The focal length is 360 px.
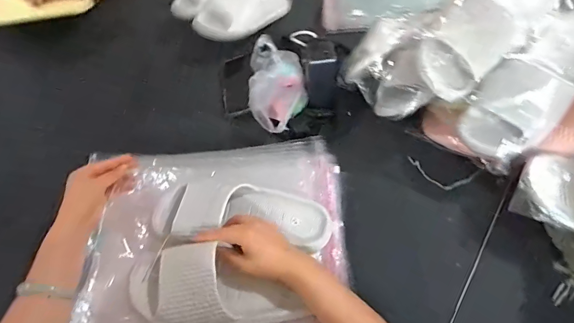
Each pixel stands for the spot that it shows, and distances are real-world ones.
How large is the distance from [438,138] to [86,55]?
0.84 metres

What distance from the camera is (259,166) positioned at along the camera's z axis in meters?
0.62

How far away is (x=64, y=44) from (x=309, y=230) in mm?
768

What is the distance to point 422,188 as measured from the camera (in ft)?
2.05

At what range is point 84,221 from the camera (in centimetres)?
50.0

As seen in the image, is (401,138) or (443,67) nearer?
(443,67)

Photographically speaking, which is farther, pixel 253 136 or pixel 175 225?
pixel 253 136

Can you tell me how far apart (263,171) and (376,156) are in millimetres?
210

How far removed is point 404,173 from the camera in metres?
0.64

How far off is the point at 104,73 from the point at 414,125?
30.44 inches

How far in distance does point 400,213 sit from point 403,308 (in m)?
0.15

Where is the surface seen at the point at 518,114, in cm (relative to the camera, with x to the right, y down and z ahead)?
(33.1, -6.6, 52.2)

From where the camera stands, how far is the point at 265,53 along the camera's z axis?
0.72 meters

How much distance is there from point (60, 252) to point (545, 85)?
2.276ft

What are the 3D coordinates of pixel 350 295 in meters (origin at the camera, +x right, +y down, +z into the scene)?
(0.085, 0.177, 0.477)

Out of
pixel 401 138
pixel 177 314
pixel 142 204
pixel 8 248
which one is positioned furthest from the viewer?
pixel 8 248

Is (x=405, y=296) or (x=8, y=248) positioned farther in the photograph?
(x=8, y=248)

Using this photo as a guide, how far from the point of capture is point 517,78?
1.694ft

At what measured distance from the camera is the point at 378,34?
66.7 centimetres

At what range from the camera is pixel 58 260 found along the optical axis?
47.1cm

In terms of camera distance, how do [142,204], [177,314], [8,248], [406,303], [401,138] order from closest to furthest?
[177,314], [406,303], [142,204], [401,138], [8,248]

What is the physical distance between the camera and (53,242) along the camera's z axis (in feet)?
1.56

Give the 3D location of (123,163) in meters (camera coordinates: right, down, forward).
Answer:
(-0.259, 0.004, 0.567)
